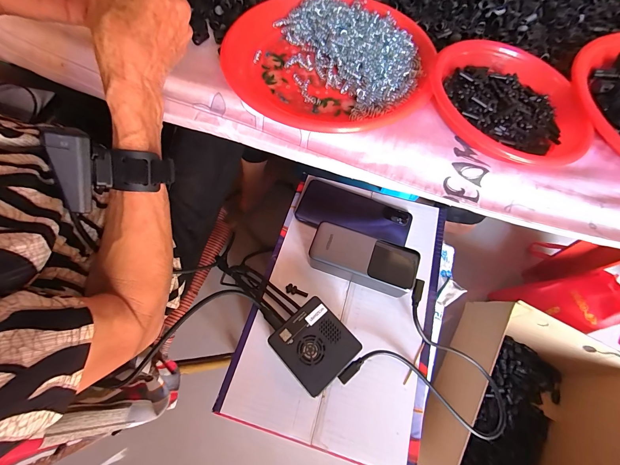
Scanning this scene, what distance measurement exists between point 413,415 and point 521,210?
0.25 metres

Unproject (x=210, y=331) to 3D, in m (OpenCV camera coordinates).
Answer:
(-0.227, 0.226, 0.669)

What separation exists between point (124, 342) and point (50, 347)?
0.09 metres

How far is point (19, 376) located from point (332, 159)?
27.6 centimetres

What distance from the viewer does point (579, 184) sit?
27.4 cm

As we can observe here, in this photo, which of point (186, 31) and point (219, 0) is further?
point (219, 0)

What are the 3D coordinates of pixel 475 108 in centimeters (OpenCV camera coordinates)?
(16.6, -12.4, 29.4)

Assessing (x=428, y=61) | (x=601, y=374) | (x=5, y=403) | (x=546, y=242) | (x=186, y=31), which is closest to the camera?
(x=5, y=403)

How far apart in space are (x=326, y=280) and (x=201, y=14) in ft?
1.21

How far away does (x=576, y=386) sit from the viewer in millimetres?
619

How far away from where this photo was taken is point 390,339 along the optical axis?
0.36 meters

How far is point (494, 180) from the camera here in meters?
0.28

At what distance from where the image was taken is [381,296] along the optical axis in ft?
1.27

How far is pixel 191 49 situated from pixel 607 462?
0.96 meters

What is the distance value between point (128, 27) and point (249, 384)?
36.0 cm

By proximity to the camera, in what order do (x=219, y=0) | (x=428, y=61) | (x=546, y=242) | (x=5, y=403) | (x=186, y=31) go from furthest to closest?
(x=546, y=242) > (x=219, y=0) > (x=428, y=61) > (x=186, y=31) > (x=5, y=403)

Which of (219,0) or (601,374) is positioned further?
(601,374)

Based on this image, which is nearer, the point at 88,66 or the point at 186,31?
the point at 186,31

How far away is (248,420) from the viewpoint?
32.1 centimetres

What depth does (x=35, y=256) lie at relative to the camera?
0.20 m

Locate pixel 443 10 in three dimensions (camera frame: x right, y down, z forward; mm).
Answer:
(180, -299, 394)

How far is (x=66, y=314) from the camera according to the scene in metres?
0.20

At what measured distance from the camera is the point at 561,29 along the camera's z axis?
0.36 metres
